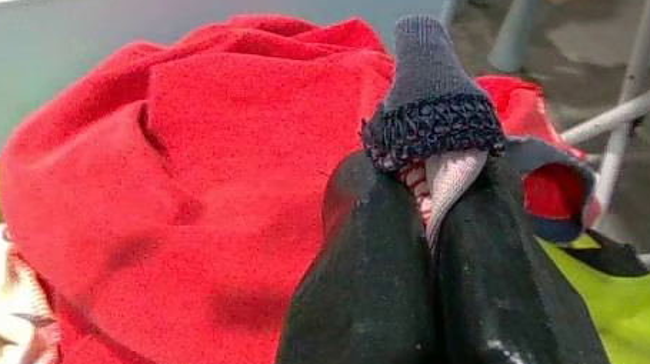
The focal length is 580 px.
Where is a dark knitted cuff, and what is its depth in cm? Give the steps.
Location: (419, 130)
Endpoints: (364, 142), (497, 119)
Size in the image = sqrt((497 - 364)^2 + (142 - 119)^2) = 135 px
True size ≈ 1.9 cm
Distance from the camera = focal length * true size / size in the image = 580 * 1.9 / 135 = 8.2 cm
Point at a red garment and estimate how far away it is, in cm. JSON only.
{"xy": [162, 187], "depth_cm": 21.2}
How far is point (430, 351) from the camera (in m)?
0.060
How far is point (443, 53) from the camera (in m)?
0.090
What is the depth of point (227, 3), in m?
0.366
